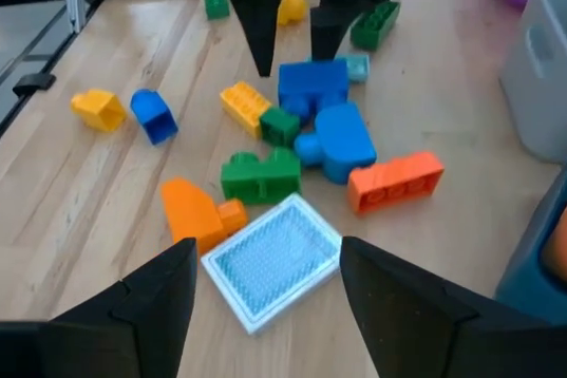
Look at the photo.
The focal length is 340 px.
The grey bin at (x=536, y=68) is on the left or the right of the end effector?
[A] left [B] right
=> B
In 3D, how far are the fingertips from the blue-patterned printed block at (x=277, y=260)?
[A] 136 mm [B] 195 mm
=> A
Does the orange brick at (x=392, y=183) lie on the left-hand or right-hand side of the gripper?
[A] left [B] right
=> B
What is the forward (approach-axis) distance from the jaw tips to the grey bin at (x=536, y=68)?
[A] 99 mm [B] 174 mm
=> B
how much up/down does the arm need to go, in the gripper's frame, to face the grey bin at (x=536, y=68) straight on
[A] up: 53 mm [B] down: 53 mm
=> A
